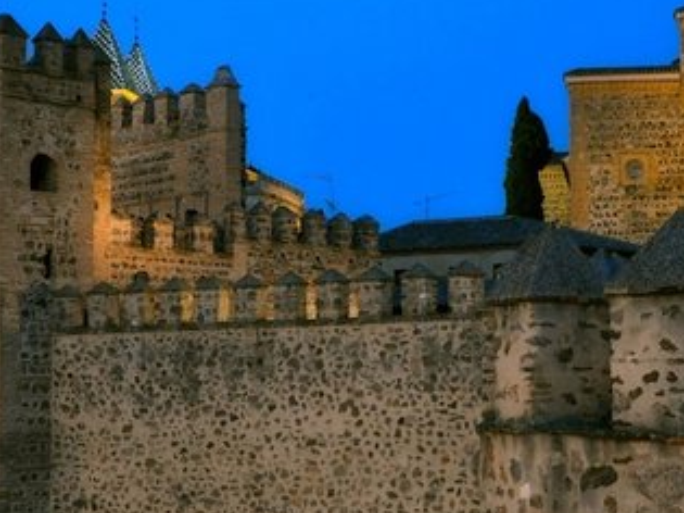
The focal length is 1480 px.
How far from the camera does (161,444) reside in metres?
19.3

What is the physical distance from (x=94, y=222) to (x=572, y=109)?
19865 millimetres

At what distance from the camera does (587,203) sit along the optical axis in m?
37.6

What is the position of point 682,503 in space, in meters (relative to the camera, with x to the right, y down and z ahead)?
(1.35, 0.98, 5.82)

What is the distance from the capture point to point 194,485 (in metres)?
18.9

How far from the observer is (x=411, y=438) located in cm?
1702

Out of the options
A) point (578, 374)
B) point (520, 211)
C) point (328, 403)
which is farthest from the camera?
point (520, 211)

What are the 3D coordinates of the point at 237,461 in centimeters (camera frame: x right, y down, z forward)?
(-131, 257, 1856)

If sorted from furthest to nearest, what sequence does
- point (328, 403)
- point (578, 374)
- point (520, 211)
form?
1. point (520, 211)
2. point (328, 403)
3. point (578, 374)

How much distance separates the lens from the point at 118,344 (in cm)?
1975

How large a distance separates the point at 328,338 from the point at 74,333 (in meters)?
4.18

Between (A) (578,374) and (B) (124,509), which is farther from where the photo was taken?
(B) (124,509)

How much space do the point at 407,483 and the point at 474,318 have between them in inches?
83.8

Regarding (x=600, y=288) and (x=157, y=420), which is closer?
(x=600, y=288)

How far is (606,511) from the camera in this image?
602 cm

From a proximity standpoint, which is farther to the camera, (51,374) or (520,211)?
(520,211)

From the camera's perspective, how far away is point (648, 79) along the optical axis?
37396mm

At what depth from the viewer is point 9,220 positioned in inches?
784

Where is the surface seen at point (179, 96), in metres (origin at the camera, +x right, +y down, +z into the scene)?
(-2.82, -2.76, 25.72)

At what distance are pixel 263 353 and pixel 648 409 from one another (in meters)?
12.5

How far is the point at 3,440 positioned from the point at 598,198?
2133cm

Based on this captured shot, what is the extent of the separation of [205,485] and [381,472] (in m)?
2.73

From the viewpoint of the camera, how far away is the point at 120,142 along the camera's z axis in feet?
88.6
